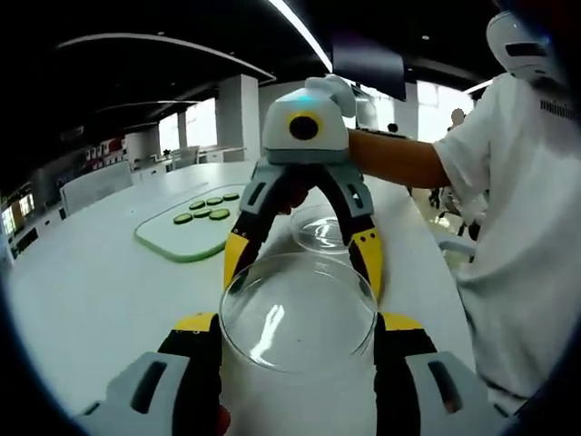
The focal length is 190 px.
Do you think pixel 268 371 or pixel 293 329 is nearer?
pixel 268 371

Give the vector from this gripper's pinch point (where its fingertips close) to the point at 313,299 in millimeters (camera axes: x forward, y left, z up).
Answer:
(6, -15, -6)

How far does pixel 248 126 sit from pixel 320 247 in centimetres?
450.9

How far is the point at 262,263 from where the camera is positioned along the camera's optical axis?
15.1 centimetres

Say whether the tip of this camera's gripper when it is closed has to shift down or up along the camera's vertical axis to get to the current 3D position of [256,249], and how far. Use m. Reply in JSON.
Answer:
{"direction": "up", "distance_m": 0.027}

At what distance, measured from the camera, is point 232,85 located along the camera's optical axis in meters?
3.486

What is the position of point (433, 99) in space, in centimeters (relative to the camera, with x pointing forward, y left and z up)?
(310.8, -339.7, 302.0)

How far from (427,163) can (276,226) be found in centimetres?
25.7

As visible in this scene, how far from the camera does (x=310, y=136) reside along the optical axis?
0.146 metres

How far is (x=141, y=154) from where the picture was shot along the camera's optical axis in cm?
475.1

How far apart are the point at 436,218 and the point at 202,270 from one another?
2624 millimetres

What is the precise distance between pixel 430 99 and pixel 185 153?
5.394 m

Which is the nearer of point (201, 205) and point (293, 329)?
point (293, 329)

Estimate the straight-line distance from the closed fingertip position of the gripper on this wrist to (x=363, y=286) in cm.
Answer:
5.1

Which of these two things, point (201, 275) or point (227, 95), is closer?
point (201, 275)

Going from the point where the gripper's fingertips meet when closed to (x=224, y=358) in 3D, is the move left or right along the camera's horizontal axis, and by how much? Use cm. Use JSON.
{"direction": "left", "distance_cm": 4.0}

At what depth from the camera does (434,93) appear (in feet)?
9.897

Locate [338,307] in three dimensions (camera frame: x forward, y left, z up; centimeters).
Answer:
(12.1, -2.9, -5.9)

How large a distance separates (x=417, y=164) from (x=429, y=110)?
5078 millimetres

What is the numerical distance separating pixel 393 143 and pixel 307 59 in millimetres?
4485

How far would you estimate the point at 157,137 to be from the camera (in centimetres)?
520.4

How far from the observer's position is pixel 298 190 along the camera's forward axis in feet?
0.680

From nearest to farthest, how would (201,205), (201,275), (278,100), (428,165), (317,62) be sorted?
(278,100) < (201,275) < (428,165) < (201,205) < (317,62)

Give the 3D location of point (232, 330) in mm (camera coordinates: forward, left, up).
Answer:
(105, 41, -70)

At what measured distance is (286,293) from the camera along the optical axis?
5.35 inches

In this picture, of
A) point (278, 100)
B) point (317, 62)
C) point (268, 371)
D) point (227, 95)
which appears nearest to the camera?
point (268, 371)

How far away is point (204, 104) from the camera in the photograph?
436.8 centimetres
